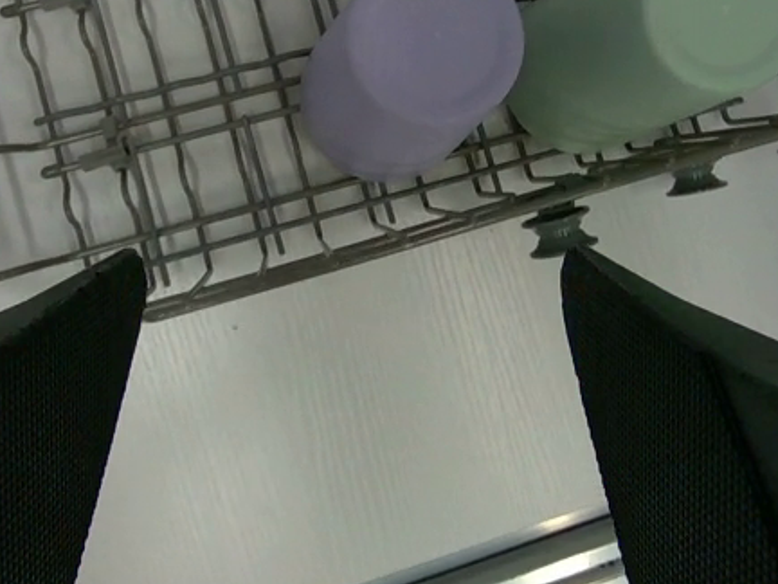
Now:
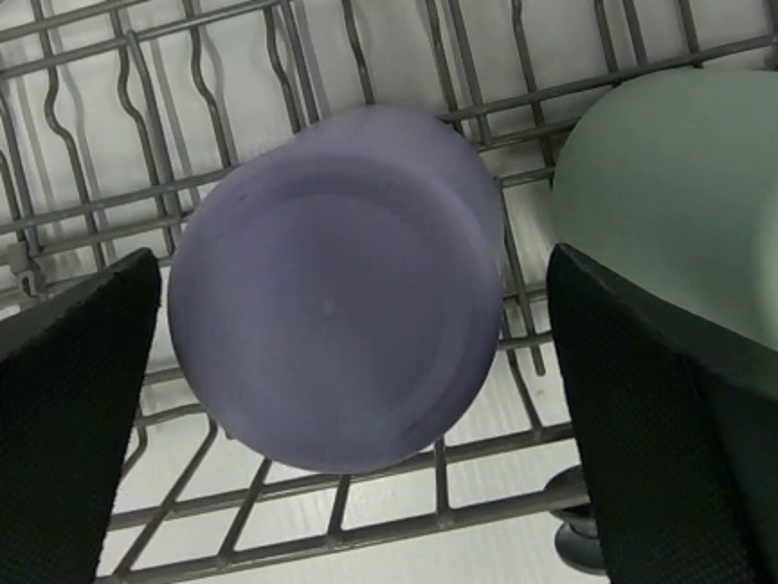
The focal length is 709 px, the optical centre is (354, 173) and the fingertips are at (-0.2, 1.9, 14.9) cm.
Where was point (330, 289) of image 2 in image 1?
[438, 27]
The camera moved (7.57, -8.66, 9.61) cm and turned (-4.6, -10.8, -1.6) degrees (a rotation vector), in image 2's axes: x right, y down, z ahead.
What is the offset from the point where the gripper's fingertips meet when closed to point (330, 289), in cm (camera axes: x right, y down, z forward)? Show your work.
Match in image 1: (438, 27)
Lens distortion: small
Corrected for the turn = (438, 27) rotated by (4.6, 10.8, 1.6) degrees = (587, -37)
Shift in y = -37 - 289 = -326 px
Pixels from centre = -37 - 173 = -210 px
Depth = (focal length * move down - pixels from centre * move ahead) / shift = (709 * (-8.66) - (-210) * 9.61) / (-326) = (-6139.94 - (-2018.1)) / (-326) = -4121.84 / (-326) = 12.6 cm
Right of the camera = (x - centre x) * depth / focal length = (330 - 354) * 12.6 / 709 = -0.4 cm
Down from the camera = (y - centre y) * depth / focal length = (289 - 173) * 12.6 / 709 = 2.1 cm
Offset = (right, down, depth) - fingertips = (-0.4, 2.1, 12.6) - (-0.2, 1.9, 14.9) = (-0.2, 0.2, -2.3) cm
If I closed now, would that point be between the fingertips? maybe
